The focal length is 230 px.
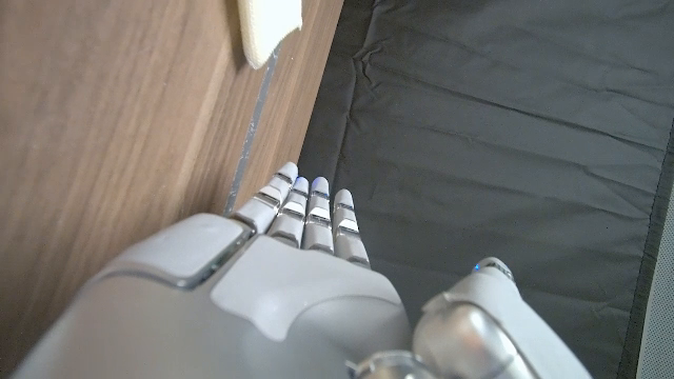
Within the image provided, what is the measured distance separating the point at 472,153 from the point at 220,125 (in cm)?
52.9

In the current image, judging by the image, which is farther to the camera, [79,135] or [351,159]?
[351,159]

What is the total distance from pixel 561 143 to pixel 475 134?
208mm

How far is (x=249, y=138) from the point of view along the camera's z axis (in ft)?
0.804

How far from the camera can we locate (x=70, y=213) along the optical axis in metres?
0.098

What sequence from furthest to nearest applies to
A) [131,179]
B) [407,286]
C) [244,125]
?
[407,286], [244,125], [131,179]

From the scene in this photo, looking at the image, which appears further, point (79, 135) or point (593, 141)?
point (593, 141)

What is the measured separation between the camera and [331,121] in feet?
1.724

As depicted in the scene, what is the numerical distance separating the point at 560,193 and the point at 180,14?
73.2 cm

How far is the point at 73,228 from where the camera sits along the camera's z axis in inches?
3.97

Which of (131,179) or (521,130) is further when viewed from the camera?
(521,130)

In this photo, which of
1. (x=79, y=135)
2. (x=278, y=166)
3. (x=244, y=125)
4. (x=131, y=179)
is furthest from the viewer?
(x=278, y=166)

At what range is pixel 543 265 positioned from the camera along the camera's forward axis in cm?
53.7

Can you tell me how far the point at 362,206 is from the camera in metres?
0.522

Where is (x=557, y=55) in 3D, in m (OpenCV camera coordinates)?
(0.511, -0.311, 0.552)

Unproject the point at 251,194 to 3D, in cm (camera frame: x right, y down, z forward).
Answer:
(-11.3, -0.4, 29.3)

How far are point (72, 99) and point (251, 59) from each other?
11.7 centimetres

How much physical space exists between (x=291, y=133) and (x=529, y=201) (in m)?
0.548

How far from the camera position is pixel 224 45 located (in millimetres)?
167

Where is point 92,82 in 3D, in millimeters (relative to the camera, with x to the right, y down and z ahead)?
(-99, -42, 93)

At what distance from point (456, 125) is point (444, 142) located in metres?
0.045

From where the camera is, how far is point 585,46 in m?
0.555

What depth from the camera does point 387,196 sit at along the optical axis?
525 millimetres
